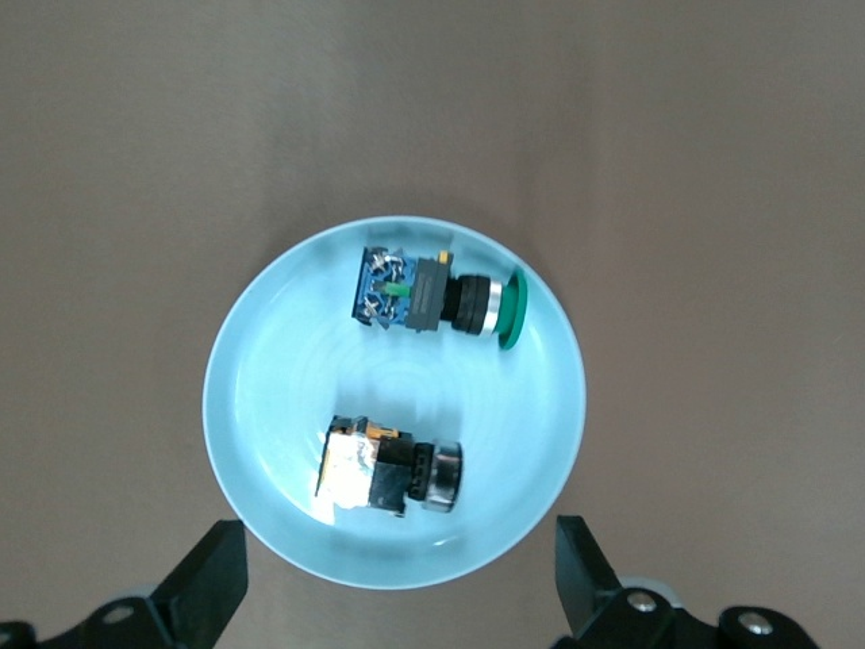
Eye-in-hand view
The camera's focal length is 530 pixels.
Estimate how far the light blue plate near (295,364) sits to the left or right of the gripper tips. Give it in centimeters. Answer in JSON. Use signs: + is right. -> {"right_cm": -6.0}
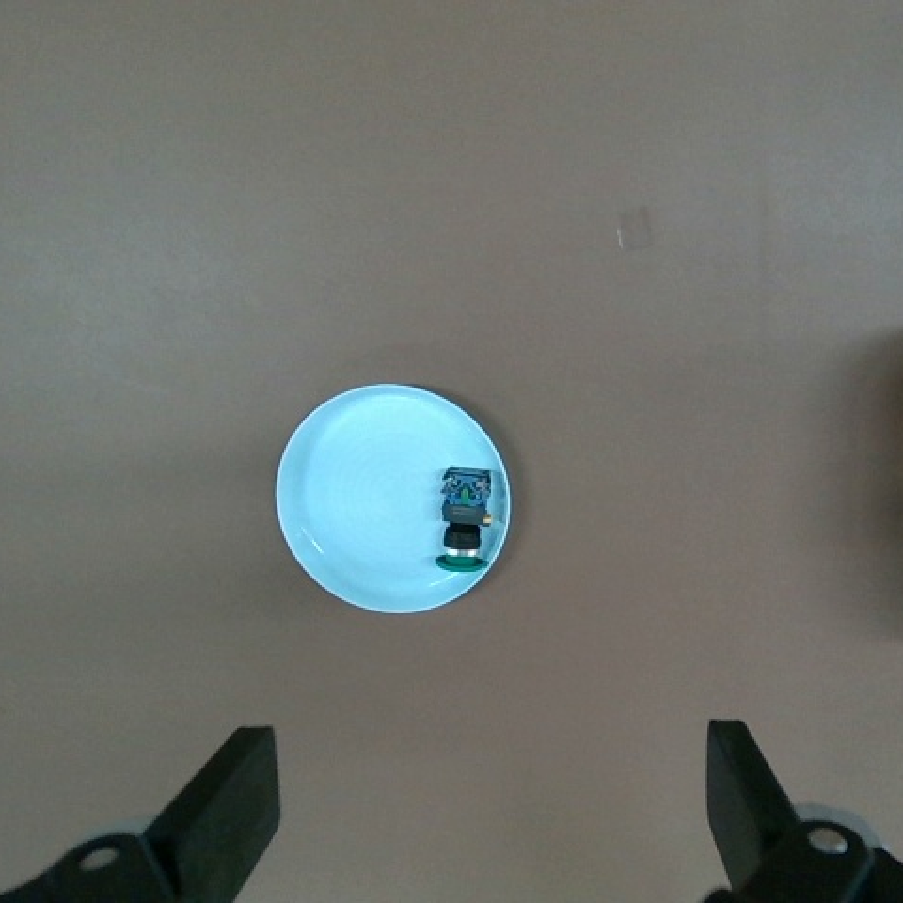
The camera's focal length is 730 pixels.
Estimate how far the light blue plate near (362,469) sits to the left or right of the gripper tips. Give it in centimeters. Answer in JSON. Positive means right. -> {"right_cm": -13.5}
